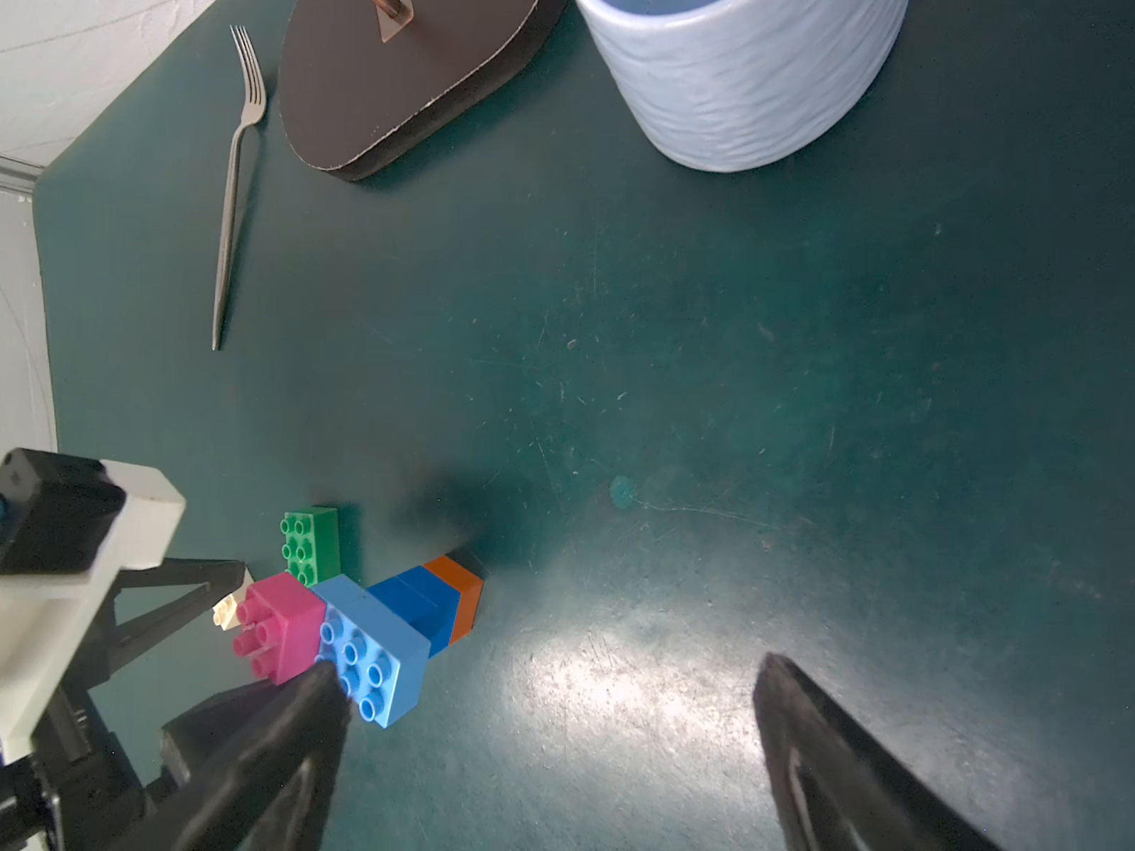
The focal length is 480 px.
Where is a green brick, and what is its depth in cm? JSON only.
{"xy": [308, 527], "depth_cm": 32.6}
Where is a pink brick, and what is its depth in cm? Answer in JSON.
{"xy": [279, 613], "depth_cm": 21.1}
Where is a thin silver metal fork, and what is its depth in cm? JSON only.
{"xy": [255, 96], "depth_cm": 37.3}
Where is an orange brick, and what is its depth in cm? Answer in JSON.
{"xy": [445, 569], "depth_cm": 27.2}
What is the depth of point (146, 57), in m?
0.456
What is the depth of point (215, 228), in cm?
41.3
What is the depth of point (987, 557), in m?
0.165
